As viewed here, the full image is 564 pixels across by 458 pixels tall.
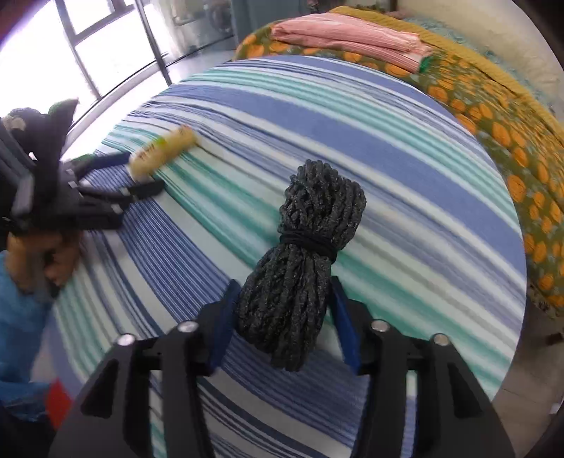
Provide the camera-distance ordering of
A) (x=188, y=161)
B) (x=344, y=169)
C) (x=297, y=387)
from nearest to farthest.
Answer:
(x=297, y=387), (x=344, y=169), (x=188, y=161)

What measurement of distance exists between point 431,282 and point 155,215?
0.242m

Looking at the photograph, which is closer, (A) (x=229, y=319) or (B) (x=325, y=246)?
(A) (x=229, y=319)

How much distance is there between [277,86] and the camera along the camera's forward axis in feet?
0.876

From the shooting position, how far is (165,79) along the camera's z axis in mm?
1062

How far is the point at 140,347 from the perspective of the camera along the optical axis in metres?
0.062

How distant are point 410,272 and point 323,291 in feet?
0.260

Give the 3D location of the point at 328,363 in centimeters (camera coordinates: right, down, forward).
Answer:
(2.9, 8.2, 11.7)

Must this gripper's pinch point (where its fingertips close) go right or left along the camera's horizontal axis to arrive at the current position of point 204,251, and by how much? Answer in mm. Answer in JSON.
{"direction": "left", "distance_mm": 60}

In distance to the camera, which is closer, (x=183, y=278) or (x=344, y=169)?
(x=183, y=278)

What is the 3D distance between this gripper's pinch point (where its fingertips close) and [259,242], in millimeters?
45

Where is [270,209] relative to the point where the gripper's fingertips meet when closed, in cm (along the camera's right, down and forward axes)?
(-1.0, -5.5, 4.1)

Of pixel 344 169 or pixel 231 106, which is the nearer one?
pixel 344 169

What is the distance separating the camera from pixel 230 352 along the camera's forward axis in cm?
12.4

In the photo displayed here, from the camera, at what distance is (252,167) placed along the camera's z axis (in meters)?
0.193

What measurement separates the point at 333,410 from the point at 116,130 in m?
0.489

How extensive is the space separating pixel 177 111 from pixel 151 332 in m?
0.303

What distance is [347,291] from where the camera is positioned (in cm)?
13.7

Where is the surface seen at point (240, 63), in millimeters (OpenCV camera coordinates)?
(-83, -345, 336)

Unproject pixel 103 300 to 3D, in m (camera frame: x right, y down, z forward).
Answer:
(-0.165, 0.062, 0.143)

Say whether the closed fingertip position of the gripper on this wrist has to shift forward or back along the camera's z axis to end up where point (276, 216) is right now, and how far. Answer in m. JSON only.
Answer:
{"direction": "forward", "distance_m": 0.038}

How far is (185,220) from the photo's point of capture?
0.569 ft

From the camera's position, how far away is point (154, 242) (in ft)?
0.545

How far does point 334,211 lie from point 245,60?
0.427 meters

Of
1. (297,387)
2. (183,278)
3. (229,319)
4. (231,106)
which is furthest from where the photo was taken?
(231,106)

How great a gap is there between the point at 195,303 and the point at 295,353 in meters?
0.084

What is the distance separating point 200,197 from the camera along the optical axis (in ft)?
0.600
